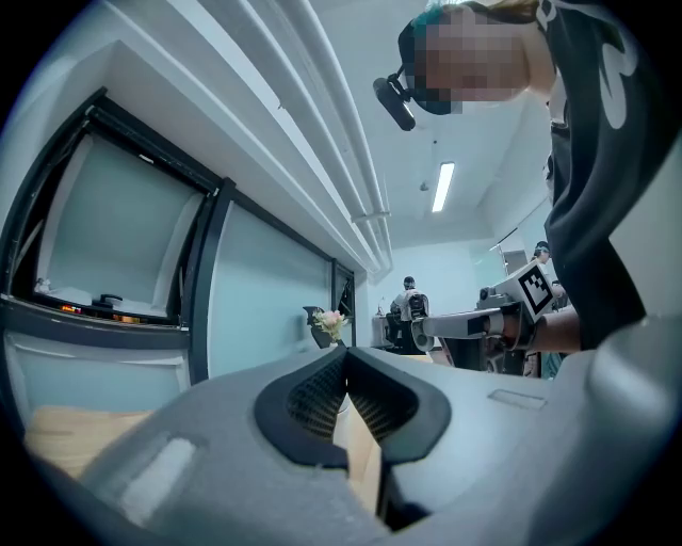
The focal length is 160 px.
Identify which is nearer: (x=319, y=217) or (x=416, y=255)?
(x=319, y=217)

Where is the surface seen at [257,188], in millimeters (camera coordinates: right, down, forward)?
(-560, -544, 910)

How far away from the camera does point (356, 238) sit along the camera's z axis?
2.20 m

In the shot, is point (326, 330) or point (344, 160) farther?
point (344, 160)

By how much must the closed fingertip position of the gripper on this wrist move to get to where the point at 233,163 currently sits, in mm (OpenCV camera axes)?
(-612, -650, 579)

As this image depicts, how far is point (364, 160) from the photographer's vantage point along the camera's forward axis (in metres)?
0.97

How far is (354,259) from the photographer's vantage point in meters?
2.39

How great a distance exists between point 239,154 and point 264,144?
0.23 metres

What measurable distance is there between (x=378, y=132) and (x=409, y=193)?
1491 mm

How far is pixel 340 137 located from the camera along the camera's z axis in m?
1.78

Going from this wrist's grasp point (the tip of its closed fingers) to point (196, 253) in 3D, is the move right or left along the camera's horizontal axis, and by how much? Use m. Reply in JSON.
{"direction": "left", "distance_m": 0.746}

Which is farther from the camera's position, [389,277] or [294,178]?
[389,277]

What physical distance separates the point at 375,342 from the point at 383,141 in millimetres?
3720

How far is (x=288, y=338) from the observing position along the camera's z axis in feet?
4.39

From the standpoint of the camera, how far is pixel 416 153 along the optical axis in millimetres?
2035

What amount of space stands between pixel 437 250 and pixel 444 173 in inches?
82.11

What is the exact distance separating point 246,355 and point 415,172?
3349 mm

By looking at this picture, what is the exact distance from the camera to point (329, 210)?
1543 millimetres

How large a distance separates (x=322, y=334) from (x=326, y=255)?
3.735 feet

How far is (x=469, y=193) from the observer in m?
2.82

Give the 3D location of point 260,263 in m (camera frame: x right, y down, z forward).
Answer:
(-0.636, -0.057, 1.157)

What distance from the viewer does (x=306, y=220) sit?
133.1 centimetres

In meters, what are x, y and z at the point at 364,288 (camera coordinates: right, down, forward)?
(0.422, 0.332, 3.061)

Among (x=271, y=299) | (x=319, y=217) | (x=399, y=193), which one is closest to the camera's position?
(x=271, y=299)

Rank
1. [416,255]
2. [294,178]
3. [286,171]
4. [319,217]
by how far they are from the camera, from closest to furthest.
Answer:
[286,171] → [294,178] → [319,217] → [416,255]

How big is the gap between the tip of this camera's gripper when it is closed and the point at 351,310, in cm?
297.4

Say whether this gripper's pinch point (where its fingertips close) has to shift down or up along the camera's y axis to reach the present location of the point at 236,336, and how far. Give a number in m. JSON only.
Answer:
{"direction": "down", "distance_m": 0.366}
